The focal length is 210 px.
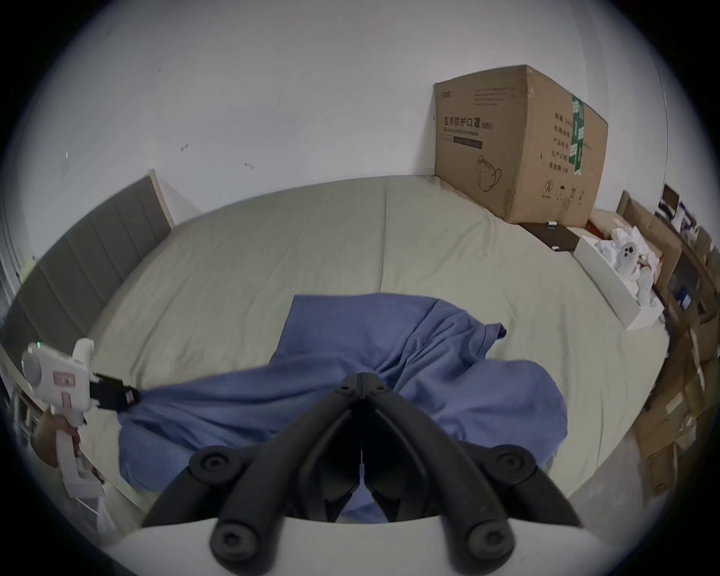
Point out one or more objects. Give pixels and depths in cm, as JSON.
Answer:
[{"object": "shirt", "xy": [374, 336], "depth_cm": 26.6}]

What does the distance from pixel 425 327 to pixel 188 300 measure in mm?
478

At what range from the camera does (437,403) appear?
0.598 ft

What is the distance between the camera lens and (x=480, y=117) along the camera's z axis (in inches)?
19.20

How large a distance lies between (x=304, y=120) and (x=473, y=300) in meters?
0.976

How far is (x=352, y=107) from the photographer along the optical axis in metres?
0.721

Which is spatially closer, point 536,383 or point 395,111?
point 536,383

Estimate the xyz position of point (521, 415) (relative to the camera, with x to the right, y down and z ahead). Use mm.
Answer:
(176, 138, 160)

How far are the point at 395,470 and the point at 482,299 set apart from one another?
0.316 metres

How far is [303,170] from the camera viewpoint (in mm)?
890

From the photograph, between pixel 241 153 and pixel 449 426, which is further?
pixel 241 153

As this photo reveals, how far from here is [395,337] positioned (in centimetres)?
26.0

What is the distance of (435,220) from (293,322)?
44.4cm

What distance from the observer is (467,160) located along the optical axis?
0.650 m

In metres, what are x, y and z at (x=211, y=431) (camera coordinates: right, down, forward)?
(-0.179, 0.172, 0.177)

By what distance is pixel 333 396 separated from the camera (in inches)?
3.30

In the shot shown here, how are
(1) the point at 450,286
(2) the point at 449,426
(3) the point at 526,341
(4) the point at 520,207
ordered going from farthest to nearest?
(4) the point at 520,207 > (1) the point at 450,286 > (3) the point at 526,341 > (2) the point at 449,426

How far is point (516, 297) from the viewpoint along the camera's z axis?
0.306m
